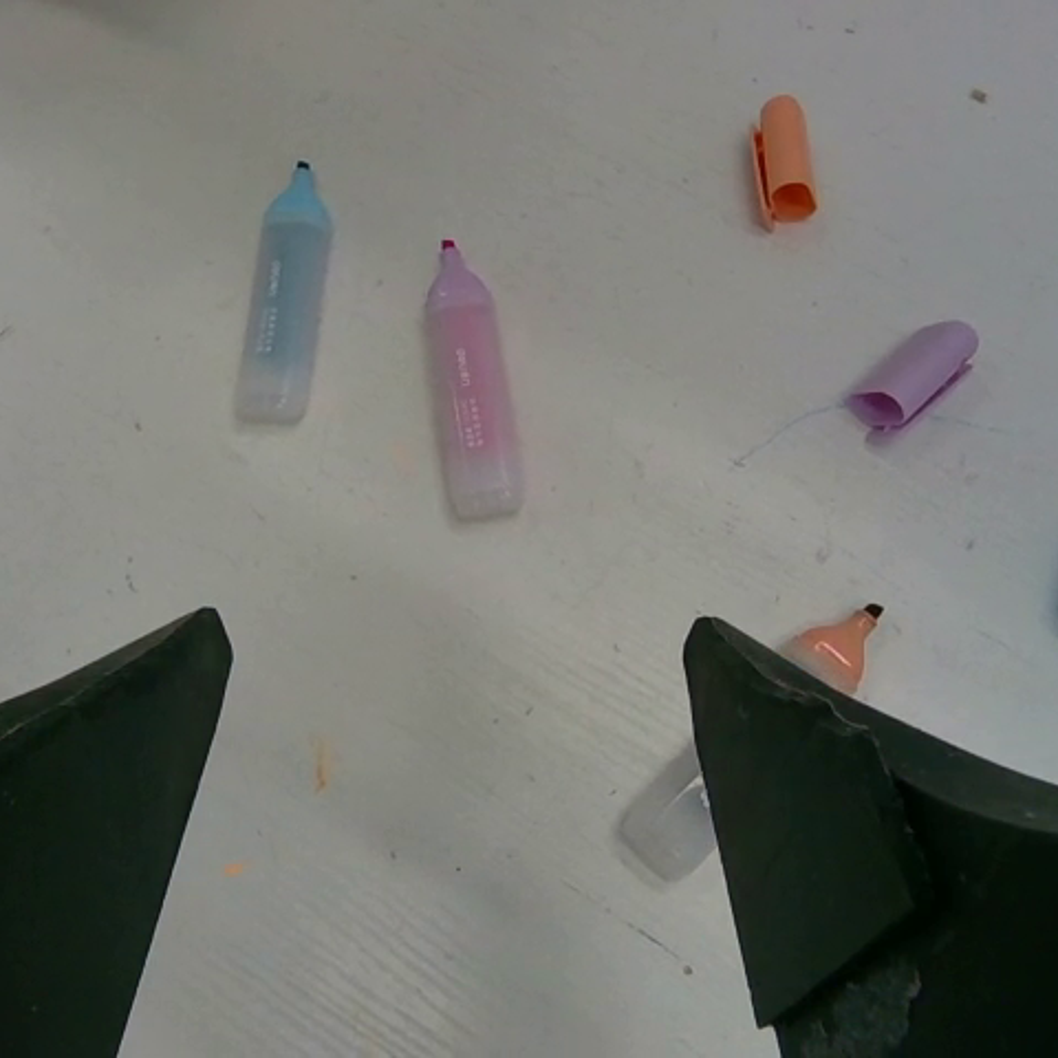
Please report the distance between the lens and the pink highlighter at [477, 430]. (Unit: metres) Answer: approximately 0.283 m
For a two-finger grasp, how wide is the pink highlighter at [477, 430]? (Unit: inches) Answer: approximately 1.0 in
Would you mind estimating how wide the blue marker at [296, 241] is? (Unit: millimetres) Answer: approximately 22 mm
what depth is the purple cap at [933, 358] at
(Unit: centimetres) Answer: approximately 27.3 cm
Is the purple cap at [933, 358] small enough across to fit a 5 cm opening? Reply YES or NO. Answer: YES
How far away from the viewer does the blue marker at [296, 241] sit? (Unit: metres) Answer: approximately 0.307 m
